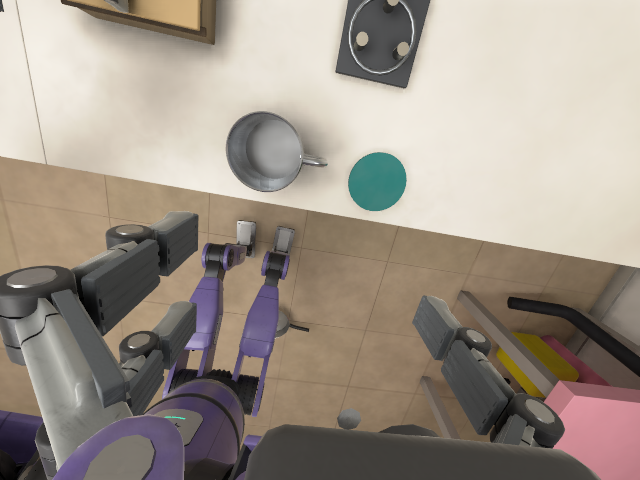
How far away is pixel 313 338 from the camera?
1.67 meters

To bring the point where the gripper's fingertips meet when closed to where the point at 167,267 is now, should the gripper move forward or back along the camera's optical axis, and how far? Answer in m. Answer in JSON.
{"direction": "back", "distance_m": 0.042}

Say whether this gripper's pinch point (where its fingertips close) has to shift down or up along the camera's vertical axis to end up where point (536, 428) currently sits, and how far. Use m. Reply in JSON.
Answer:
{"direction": "down", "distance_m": 0.030}

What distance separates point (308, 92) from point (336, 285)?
124.4cm

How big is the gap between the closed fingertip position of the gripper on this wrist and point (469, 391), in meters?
0.09

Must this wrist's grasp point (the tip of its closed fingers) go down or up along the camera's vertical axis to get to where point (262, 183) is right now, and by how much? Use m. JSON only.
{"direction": "up", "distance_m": 0.115}

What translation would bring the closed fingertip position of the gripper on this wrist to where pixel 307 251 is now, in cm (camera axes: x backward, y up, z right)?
(-129.5, -3.3, -6.5)

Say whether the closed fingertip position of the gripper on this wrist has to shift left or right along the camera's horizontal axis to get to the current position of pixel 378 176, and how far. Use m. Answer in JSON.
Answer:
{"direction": "right", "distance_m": 0.104}

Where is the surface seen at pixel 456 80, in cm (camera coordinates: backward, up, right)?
(-39.7, 24.3, 20.8)

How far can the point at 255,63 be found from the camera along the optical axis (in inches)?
14.98

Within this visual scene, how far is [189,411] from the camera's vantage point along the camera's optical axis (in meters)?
0.48

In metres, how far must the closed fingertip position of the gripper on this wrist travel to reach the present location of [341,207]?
0.33

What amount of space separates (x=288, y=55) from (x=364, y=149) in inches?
6.93

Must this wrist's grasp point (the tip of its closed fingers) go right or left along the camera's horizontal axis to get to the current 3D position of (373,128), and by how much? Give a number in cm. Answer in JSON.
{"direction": "right", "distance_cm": 9.1}

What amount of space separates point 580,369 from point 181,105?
7.301ft

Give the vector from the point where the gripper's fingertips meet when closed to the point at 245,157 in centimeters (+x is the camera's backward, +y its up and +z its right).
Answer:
(-26.1, 16.2, -11.3)

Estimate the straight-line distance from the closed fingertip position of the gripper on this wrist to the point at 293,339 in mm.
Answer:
1646

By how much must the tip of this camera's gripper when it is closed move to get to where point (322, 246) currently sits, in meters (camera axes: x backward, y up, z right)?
(-1.287, -0.005, 0.019)

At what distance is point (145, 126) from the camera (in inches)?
16.01

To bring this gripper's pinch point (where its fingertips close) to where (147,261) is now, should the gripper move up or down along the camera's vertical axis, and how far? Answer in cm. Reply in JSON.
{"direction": "up", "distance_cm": 2.3}
